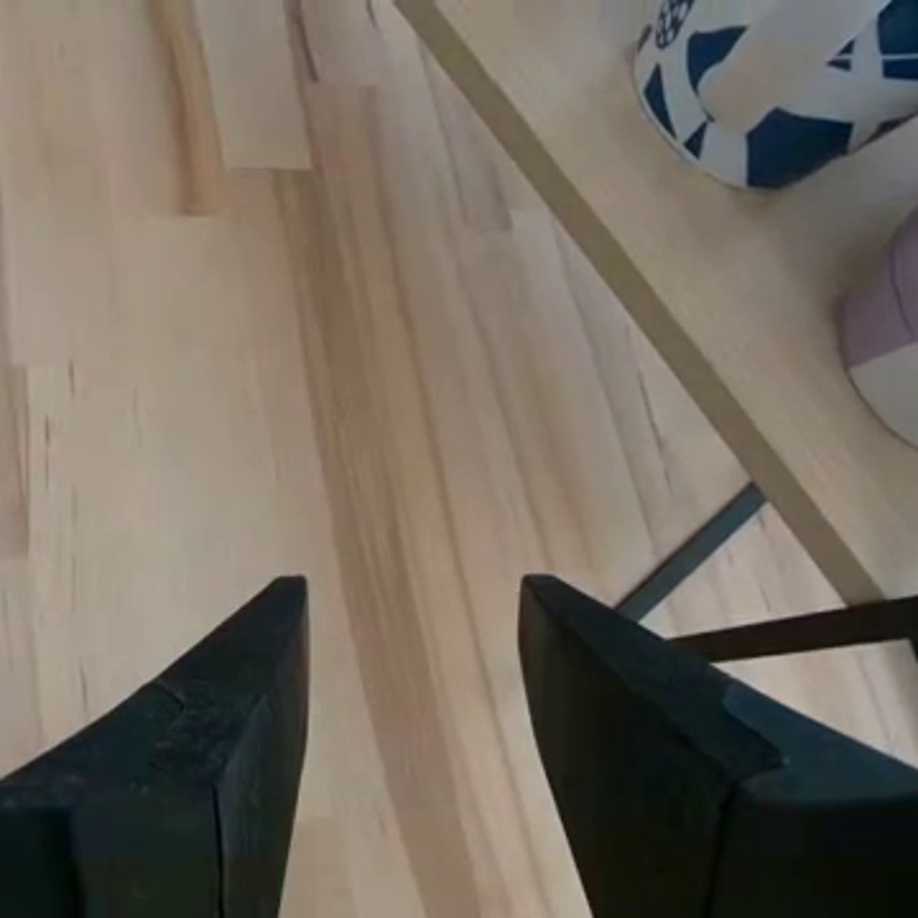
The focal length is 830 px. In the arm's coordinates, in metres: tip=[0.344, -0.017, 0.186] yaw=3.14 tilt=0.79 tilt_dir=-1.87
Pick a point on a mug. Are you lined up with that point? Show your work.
Mug: pixel (779, 85)
Where the gripper would land if it went straight down: (214, 729)
Error right in the picture ≈ 0.102 m
Error up in the picture ≈ 0.136 m
Picture right, in the arm's axes = (cos(yaw), sin(yaw)) = (cos(3.14), sin(3.14)) = (-1.000, 0.002)
Picture up, in the arm's axes = (-sin(yaw), cos(yaw)) = (-0.002, -1.000)
Move = error right * picture right + error up * picture up = 0.102 * (-1.000, 0.002) + 0.136 * (-0.002, -1.000) = (-0.102, -0.136) m
Goal = tip + move = (0.344, -0.017) + (-0.102, -0.136) = (0.242, -0.153) m
Distance to move = sqrt((-0.102)^2 + (-0.136)^2) = 0.170 m
Lined up (within 0.02 m)? 0.170 >= 0.02, so no
